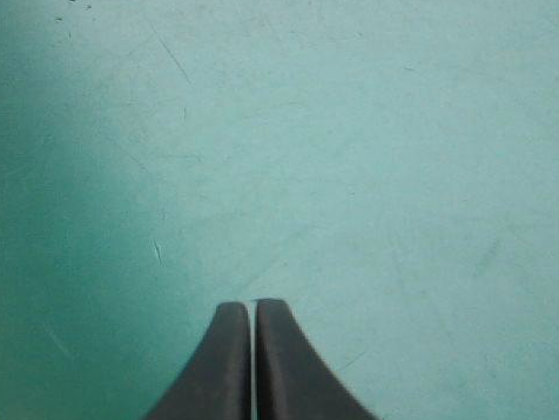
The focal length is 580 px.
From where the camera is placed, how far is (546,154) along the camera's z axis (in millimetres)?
278

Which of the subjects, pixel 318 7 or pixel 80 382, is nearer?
pixel 80 382

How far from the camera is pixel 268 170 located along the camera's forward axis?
270 mm

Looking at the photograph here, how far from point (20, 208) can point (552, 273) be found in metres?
0.23

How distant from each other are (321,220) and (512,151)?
0.316ft

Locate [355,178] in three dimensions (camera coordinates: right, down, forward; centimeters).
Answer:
(3.5, -1.5, 27.0)

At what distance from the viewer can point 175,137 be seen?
0.901 ft

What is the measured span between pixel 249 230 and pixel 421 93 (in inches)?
4.29

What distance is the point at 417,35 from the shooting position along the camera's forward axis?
0.30 meters

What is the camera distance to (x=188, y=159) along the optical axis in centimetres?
27.1

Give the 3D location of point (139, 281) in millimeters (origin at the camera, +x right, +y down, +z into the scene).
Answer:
(-61, 31, 250)

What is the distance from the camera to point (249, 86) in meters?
0.29

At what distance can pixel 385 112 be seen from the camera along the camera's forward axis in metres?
0.28

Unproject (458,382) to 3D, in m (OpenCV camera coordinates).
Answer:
(0.071, 0.069, 0.241)

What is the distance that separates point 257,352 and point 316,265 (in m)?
0.16

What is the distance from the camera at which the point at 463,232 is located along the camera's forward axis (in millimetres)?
263

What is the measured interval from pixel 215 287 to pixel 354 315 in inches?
2.36

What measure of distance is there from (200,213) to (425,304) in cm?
10.5

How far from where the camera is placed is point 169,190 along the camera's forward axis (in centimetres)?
26.5
